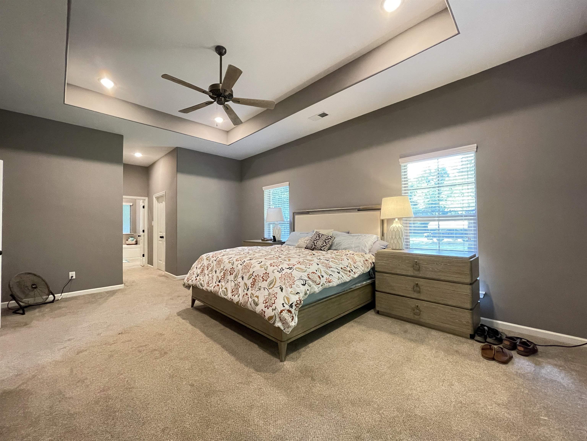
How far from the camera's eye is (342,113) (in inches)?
148

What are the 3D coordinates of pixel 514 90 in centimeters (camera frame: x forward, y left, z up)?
(255, -229, 135)

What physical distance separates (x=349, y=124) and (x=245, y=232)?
3538 mm

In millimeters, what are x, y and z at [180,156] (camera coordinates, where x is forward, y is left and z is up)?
(5199, 2385, 1349)

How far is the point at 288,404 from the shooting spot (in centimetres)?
151

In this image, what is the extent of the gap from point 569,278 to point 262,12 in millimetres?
3713

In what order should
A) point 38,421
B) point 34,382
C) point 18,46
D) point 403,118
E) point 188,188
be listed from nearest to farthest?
point 38,421
point 34,382
point 18,46
point 403,118
point 188,188

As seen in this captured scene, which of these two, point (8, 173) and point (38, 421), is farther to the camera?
point (8, 173)

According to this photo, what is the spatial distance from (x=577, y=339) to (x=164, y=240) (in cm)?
657

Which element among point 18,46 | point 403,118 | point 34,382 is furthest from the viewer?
point 403,118

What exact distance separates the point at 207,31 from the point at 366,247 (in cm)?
299

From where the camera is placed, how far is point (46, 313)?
10.4ft

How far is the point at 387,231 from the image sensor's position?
304 centimetres

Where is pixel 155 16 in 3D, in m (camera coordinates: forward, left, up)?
(2.26, 1.26, 1.86)

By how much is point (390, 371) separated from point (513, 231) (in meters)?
1.98

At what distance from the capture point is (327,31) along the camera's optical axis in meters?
2.46

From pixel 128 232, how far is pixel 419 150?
8560 millimetres

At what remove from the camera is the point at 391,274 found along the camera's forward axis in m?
2.81

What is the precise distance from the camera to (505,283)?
102 inches

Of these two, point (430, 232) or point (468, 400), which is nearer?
point (468, 400)

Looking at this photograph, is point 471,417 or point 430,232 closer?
point 471,417

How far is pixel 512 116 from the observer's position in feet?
8.41

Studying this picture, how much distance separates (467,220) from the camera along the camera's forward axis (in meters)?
2.86
